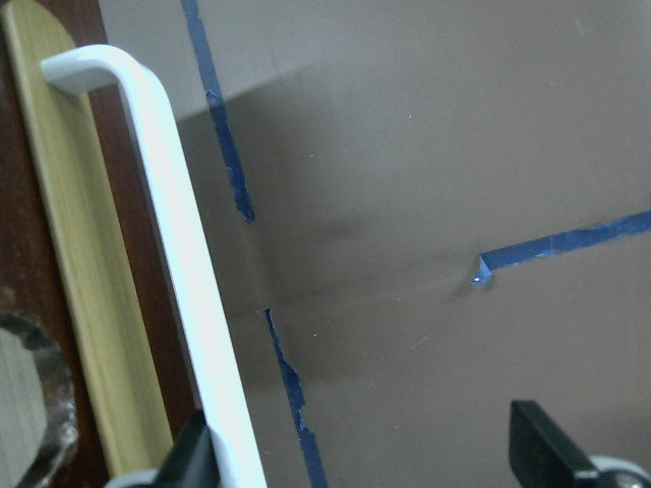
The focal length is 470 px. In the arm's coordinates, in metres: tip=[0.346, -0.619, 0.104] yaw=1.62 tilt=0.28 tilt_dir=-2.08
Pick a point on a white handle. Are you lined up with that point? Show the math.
White handle: pixel (86, 68)
Spot straight below the gripper: (395, 354)
Offset right in the image ≈ -0.081 m
Offset up in the image ≈ 0.116 m
Image right, in the arm's axes = (cos(yaw), sin(yaw)) = (cos(1.62), sin(1.62)) = (-0.049, 0.999)
Image up, in the arm's axes = (-sin(yaw), cos(yaw)) = (-0.999, -0.049)
Move = offset right × image right + offset up × image up = -0.081 × (-0.049, 0.999) + 0.116 × (-0.999, -0.049) = (-0.112, -0.087) m
Target = tip + move = (0.346, -0.619) + (-0.112, -0.087) = (0.234, -0.706) m
Length of the move = √((-0.112)² + (-0.087)²) = 0.142 m
Lined up (within 0.02 m)? 0.142 ≥ 0.02, so no
